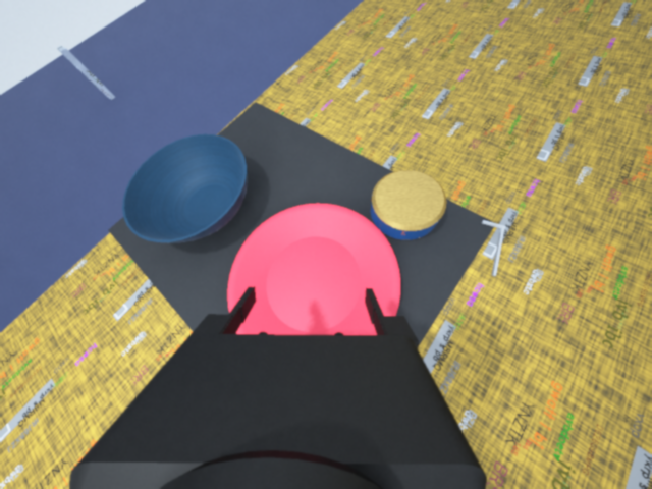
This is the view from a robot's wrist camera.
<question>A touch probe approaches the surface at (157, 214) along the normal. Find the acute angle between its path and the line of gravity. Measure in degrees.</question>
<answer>~50°</answer>
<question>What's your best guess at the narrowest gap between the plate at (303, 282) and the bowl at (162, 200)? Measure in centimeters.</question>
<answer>~3.2 centimetres</answer>
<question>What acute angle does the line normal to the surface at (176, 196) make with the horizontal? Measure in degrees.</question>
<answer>~52°</answer>
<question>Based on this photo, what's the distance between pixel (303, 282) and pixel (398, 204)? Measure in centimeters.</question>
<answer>~14.7 centimetres</answer>
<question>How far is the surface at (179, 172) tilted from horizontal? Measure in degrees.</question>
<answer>~50°</answer>
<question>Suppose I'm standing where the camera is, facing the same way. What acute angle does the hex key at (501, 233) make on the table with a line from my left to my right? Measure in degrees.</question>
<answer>~66°</answer>
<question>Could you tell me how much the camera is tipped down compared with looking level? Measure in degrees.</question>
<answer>~67°</answer>
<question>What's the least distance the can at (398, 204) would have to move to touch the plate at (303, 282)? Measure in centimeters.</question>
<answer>~0.5 centimetres</answer>
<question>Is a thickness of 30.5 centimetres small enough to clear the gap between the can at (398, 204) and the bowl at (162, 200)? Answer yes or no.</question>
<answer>no</answer>
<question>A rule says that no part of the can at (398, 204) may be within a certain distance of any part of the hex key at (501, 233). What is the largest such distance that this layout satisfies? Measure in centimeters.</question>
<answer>~5.1 centimetres</answer>
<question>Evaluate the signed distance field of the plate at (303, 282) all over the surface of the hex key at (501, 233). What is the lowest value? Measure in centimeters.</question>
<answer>~10.3 centimetres</answer>
